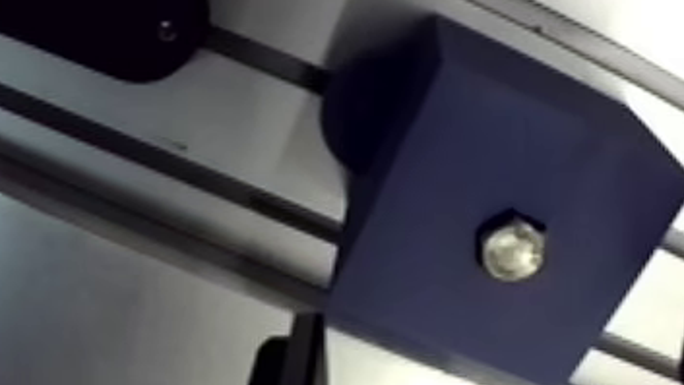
A gripper closing on the bolt at (510, 246) needs an opening of about 0.6 inches.
Looking through the camera, the blue block at (433, 144) is about 7.1 inches away.
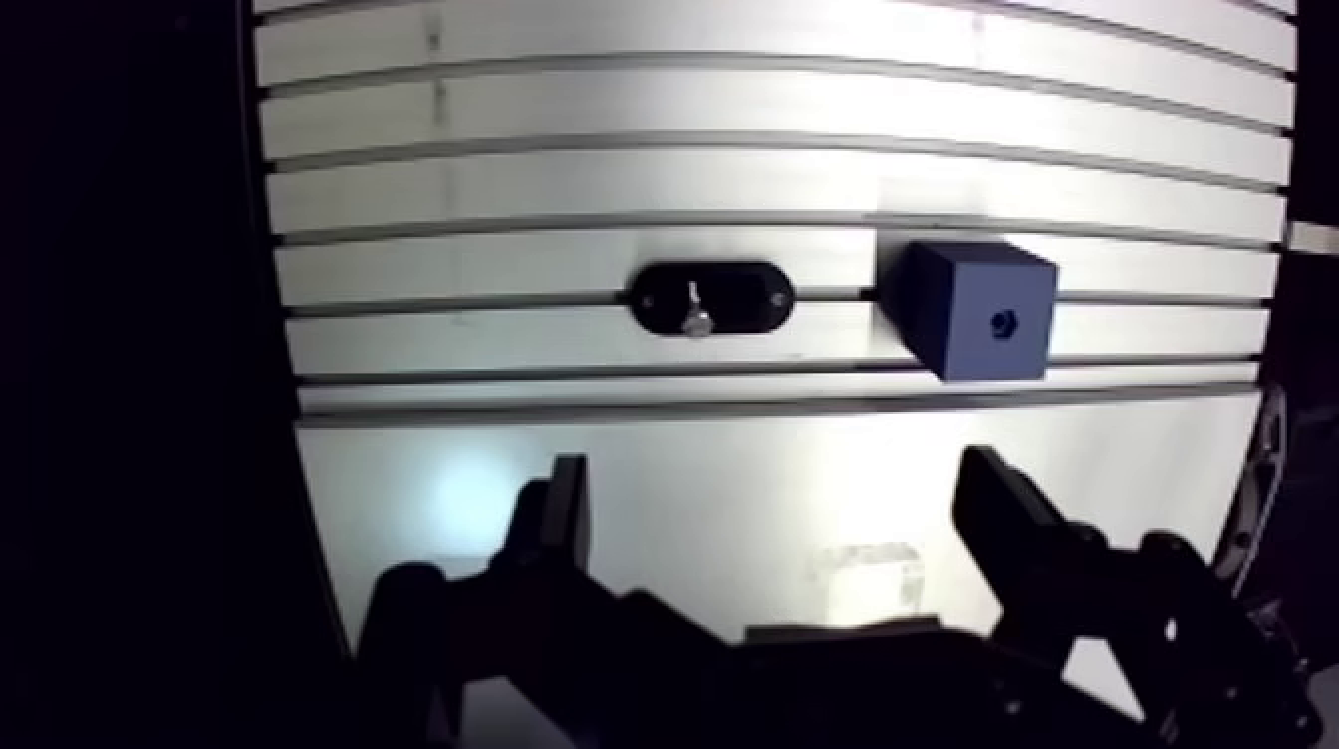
Looking through the camera, the black holder at (758, 299) is about 18.6 inches away.
